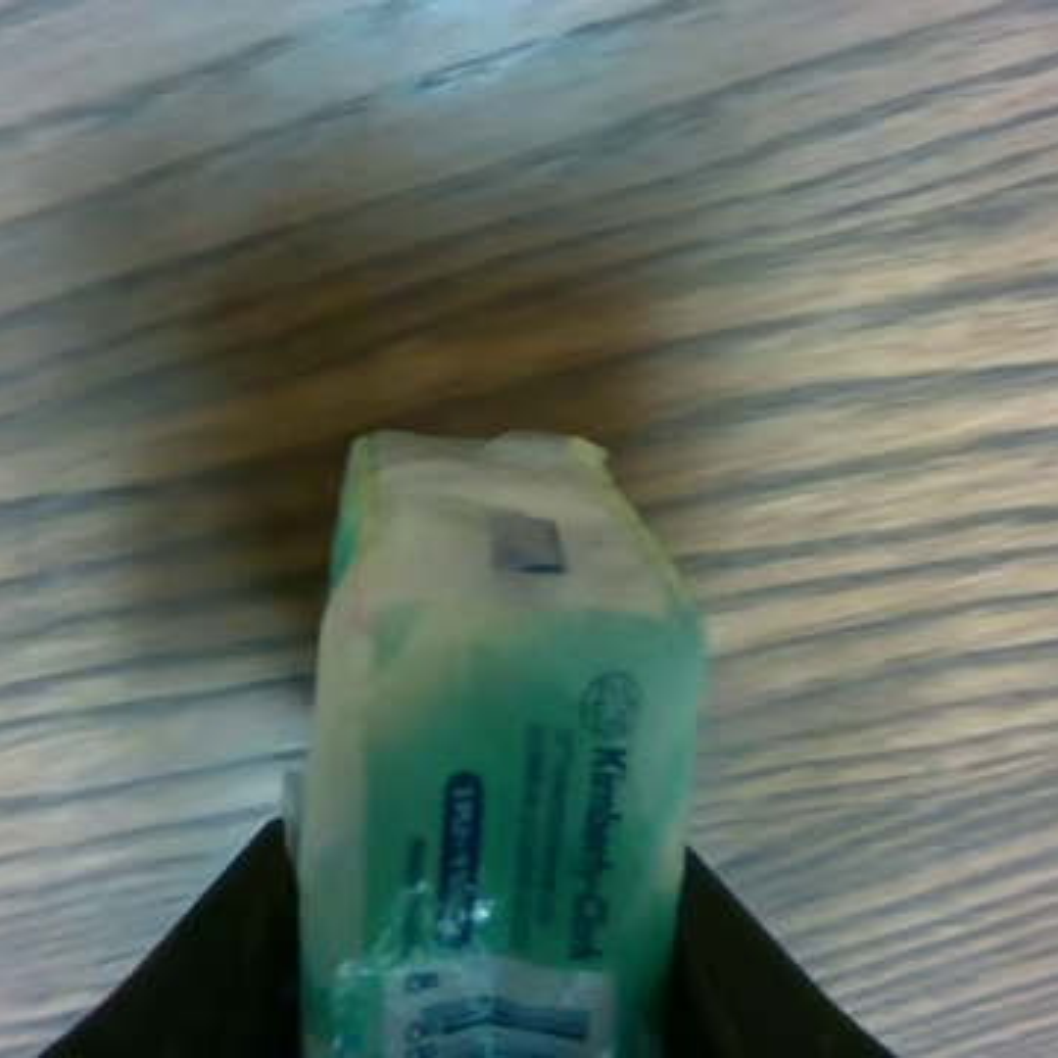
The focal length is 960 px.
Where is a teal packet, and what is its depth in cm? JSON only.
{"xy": [512, 642], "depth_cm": 6.3}
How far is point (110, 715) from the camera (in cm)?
11.2
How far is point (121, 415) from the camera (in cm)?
10.1
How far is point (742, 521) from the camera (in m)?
0.111
